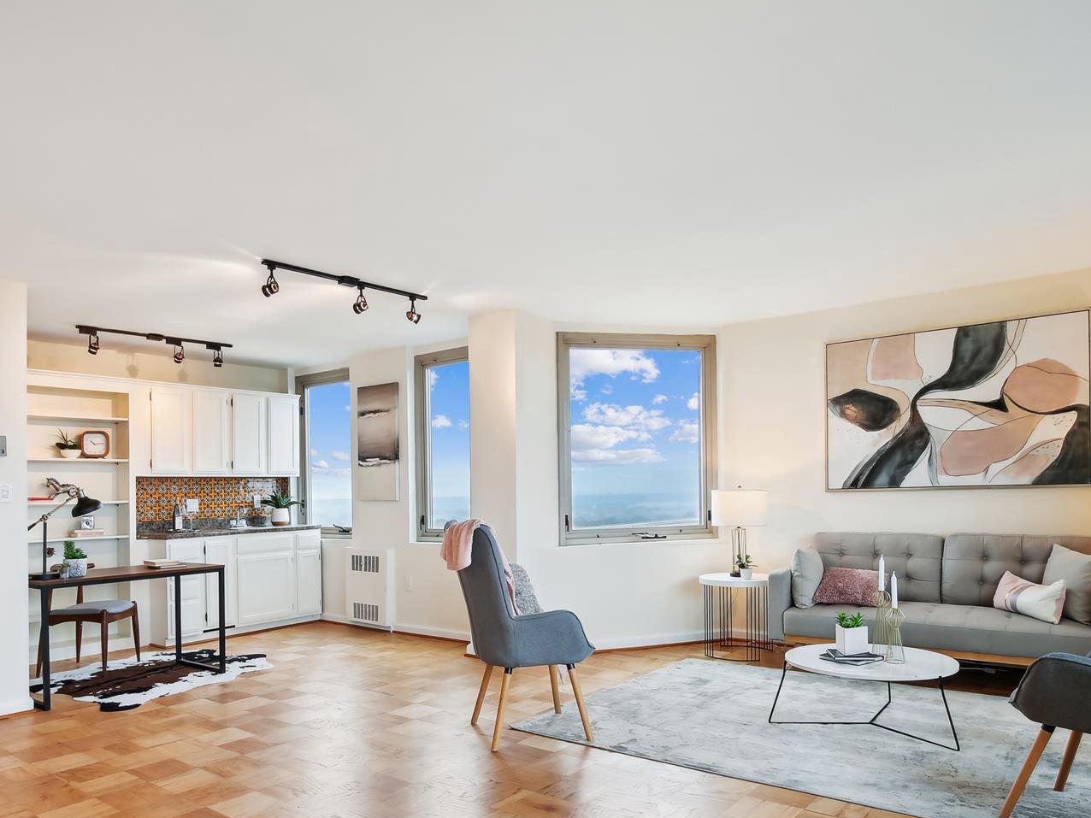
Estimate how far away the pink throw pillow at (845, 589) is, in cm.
533.2
